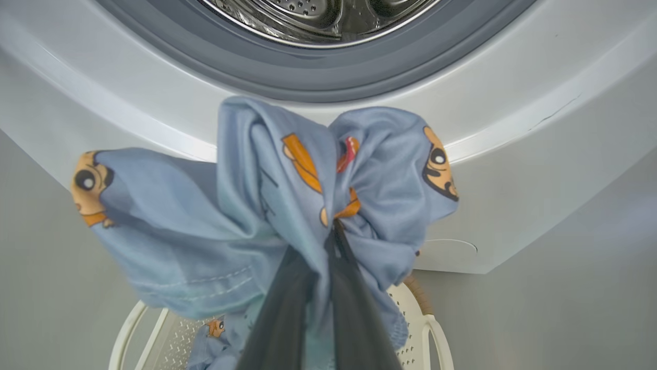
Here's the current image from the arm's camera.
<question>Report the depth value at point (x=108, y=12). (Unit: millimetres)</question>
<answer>156 mm</answer>
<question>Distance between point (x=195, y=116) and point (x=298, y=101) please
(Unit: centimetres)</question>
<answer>9.0 cm</answer>
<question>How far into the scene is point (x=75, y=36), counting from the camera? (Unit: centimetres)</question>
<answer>16.6 cm</answer>
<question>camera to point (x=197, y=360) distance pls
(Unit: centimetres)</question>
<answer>27.3 cm</answer>
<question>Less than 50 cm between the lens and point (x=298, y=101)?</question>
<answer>yes</answer>
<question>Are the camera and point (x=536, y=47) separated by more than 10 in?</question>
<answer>no</answer>
